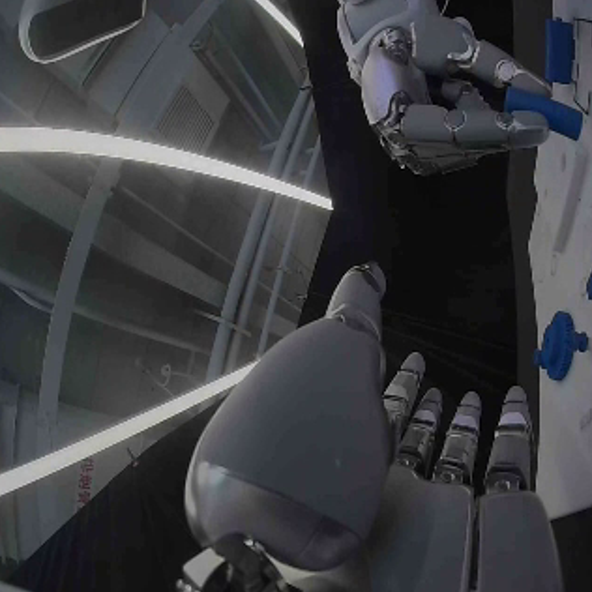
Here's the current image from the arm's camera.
the surface at (467, 373) camera distance: 0.88 m
the surface at (124, 197) camera distance: 1.93 m
the surface at (192, 115) camera distance: 2.33 m
